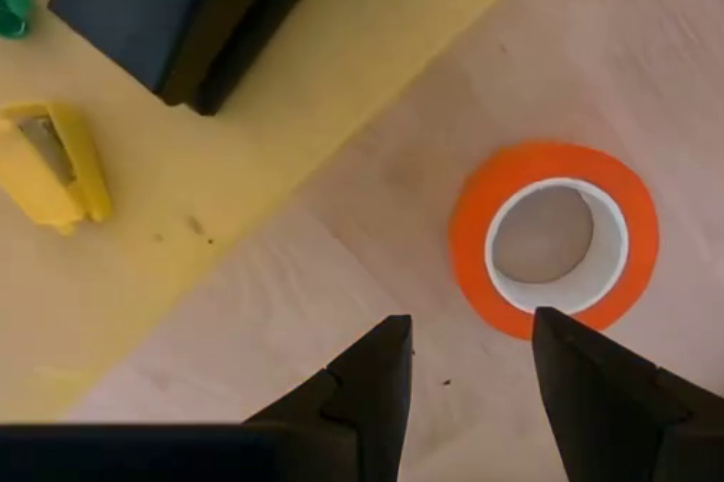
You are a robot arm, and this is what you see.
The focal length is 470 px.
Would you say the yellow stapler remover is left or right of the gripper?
left

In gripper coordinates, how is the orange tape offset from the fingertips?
2.0 centimetres right, 3.1 centimetres up, 3.7 centimetres forward

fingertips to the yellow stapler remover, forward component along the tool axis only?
3.6 centimetres

